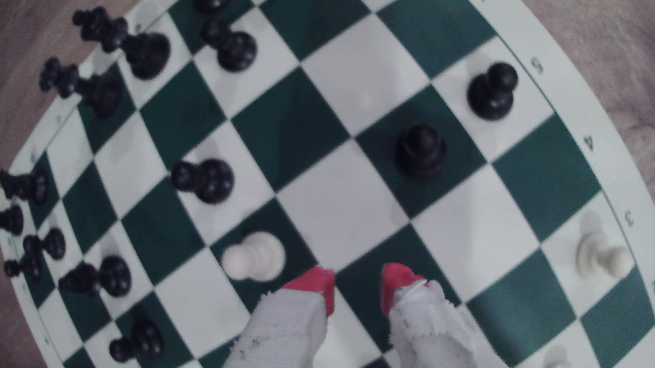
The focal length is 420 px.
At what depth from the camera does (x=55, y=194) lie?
18.7 centimetres

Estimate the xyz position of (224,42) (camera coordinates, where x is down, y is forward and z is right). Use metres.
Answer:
(-0.058, 0.147, -0.046)

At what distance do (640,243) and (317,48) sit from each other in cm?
16.5

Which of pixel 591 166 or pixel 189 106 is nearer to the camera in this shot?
pixel 591 166

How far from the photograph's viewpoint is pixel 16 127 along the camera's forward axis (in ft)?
0.661

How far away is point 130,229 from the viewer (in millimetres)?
176

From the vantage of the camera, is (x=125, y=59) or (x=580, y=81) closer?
(x=580, y=81)

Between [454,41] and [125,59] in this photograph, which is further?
[125,59]

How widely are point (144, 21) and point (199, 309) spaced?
0.148m

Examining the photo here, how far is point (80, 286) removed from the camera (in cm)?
14.0

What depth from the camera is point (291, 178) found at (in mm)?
164

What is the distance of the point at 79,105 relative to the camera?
0.186 metres

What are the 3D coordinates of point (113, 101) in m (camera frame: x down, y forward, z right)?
(-0.046, 0.177, -0.115)

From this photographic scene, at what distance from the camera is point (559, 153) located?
14.7cm

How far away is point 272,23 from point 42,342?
0.807ft

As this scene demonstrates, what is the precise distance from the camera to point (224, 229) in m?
0.167

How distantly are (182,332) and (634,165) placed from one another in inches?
8.46

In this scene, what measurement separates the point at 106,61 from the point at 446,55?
17.4cm

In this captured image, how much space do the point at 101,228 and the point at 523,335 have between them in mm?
201

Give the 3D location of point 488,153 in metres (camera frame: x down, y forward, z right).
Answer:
(-0.015, 0.152, 0.055)

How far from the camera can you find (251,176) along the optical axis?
0.167 meters
